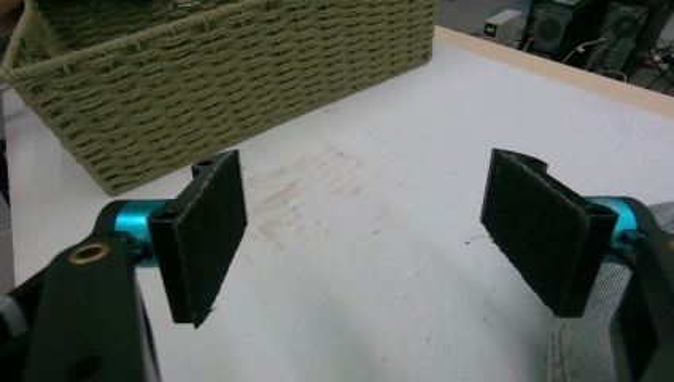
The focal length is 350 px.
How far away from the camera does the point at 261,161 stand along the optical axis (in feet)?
1.050

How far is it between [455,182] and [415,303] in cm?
11.2

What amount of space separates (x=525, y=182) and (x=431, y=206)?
17.5 cm

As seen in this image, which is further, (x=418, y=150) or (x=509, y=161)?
(x=418, y=150)

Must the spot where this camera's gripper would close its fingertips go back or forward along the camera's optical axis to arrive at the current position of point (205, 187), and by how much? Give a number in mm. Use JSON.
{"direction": "back", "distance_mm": 24}

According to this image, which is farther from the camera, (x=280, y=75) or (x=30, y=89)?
(x=280, y=75)

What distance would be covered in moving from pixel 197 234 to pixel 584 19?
5.444ft

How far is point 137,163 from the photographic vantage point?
29.9 centimetres

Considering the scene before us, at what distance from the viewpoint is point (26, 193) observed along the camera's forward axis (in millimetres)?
322

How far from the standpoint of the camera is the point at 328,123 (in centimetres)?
35.3

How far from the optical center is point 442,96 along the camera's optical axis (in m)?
0.368

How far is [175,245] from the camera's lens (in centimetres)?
7.4

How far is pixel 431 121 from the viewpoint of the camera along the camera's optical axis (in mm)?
338

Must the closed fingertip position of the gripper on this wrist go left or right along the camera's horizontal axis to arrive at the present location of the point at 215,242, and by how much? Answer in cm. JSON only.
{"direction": "left", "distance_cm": 4.1}

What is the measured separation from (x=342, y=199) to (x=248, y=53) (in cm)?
15.2

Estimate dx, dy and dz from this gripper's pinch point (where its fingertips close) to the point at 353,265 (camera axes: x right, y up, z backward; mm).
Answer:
(3, -44, -122)

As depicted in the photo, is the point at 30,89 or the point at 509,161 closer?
the point at 509,161

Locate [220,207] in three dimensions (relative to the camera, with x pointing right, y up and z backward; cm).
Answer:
(-3.2, -0.5, -9.6)

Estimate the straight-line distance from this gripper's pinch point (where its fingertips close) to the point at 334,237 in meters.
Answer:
0.142

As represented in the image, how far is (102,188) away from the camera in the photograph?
29.6 cm

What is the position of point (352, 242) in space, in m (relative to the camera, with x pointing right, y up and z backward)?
(0.011, -0.037, -0.247)

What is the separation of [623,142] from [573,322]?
208mm

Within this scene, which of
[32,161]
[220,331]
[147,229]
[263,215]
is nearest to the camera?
[147,229]

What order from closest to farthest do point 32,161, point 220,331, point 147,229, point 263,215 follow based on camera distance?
point 147,229 → point 220,331 → point 263,215 → point 32,161

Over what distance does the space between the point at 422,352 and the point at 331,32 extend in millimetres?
283

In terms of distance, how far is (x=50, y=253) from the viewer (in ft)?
0.875

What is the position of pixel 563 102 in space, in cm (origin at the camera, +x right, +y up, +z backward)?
(22.5, 8.7, -34.1)
